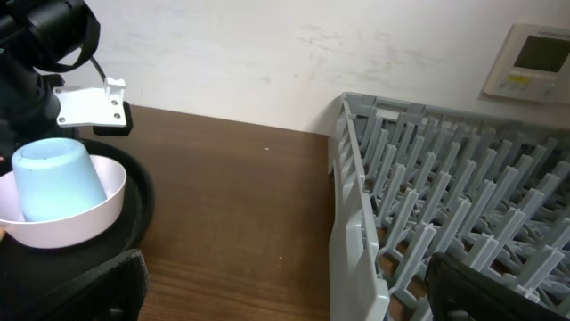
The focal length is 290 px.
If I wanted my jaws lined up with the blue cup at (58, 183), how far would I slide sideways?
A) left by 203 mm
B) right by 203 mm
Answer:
A
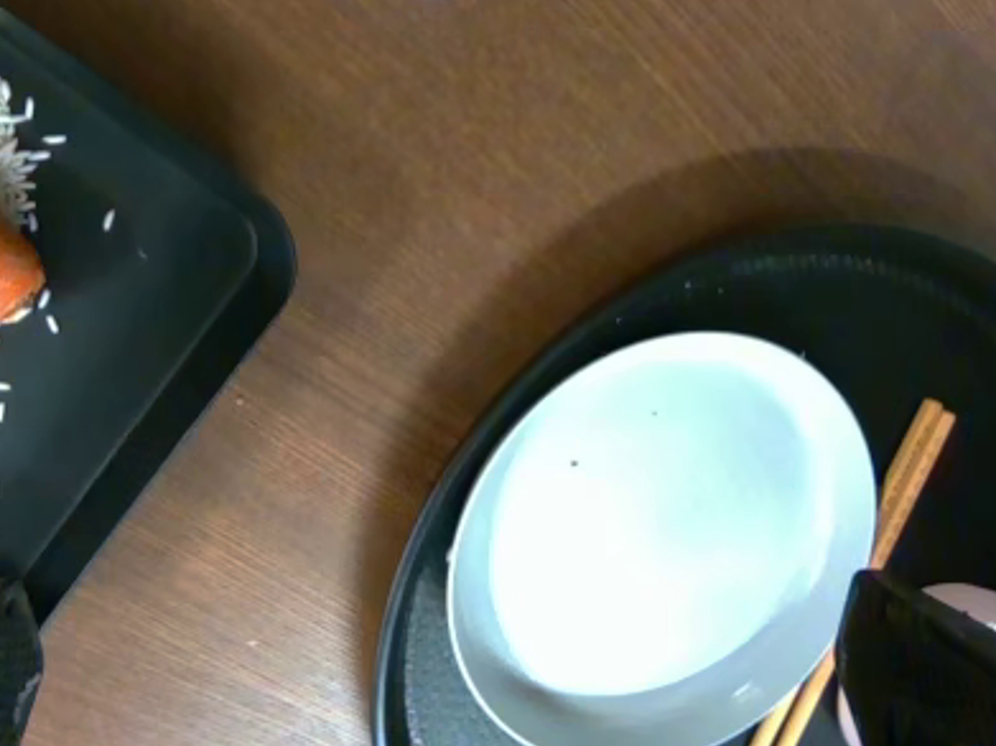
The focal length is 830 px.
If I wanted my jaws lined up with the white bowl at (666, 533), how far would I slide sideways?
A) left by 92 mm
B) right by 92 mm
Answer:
B
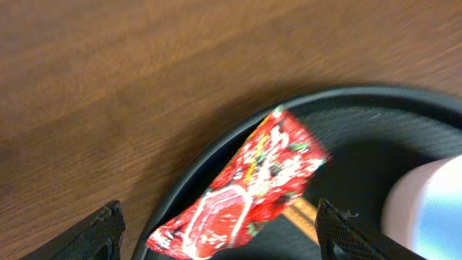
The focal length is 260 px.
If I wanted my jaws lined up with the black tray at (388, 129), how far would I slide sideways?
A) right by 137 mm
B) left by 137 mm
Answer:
A
